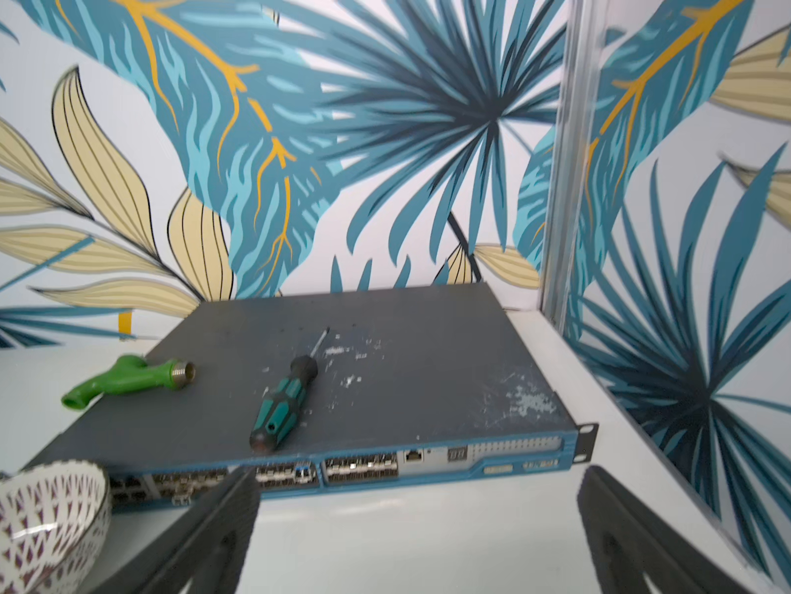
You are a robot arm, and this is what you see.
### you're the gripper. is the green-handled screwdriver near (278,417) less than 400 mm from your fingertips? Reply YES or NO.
YES

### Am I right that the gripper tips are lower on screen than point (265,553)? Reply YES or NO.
NO

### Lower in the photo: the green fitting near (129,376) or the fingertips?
the fingertips

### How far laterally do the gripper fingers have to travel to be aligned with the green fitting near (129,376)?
left: 283 mm

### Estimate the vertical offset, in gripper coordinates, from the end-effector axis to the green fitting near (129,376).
down: 126 mm

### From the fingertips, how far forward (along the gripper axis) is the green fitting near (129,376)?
about 192 mm

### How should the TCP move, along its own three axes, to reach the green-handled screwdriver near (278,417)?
left: 111 mm, down: 111 mm, forward: 130 mm

